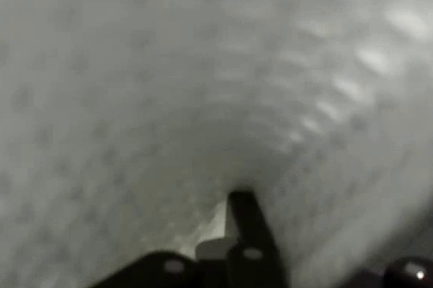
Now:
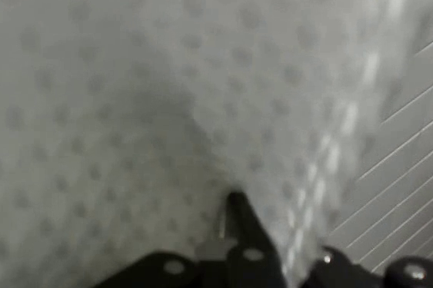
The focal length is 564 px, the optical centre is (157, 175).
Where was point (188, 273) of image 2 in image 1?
on the gripper
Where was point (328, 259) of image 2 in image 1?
on the gripper
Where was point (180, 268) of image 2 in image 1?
on the gripper
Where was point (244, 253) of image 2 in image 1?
on the gripper
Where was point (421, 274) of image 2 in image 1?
on the gripper
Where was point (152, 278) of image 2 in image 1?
on the gripper
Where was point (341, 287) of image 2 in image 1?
on the gripper
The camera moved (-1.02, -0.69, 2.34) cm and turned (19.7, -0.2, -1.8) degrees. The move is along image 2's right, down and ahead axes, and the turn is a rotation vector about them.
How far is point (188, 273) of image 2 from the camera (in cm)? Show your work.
Match in image 1: it moves with the camera, so can't triangulate
Depth by eye ≈ 11.9 cm
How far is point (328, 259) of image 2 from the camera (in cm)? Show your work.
Match in image 1: it moves with the camera, so can't triangulate
Depth by eye ≈ 12.7 cm
